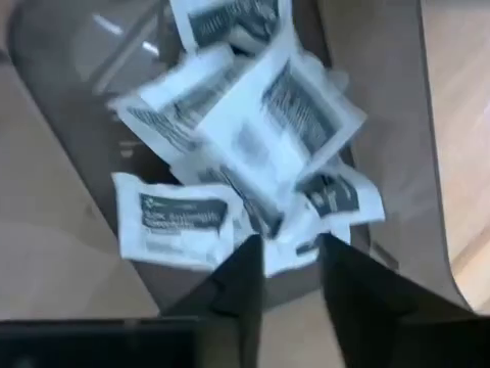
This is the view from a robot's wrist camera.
- What's the z-distance of the small white packet @ x=179, y=220 from the camera? Use a full sentence.
- The depth at the small white packet @ x=179, y=220 is 5.5 in.
- Edge to edge, how wide is the small white packet @ x=179, y=220? Use a full sentence.
- Width-wise, the small white packet @ x=179, y=220 comes in at 1.9 in.
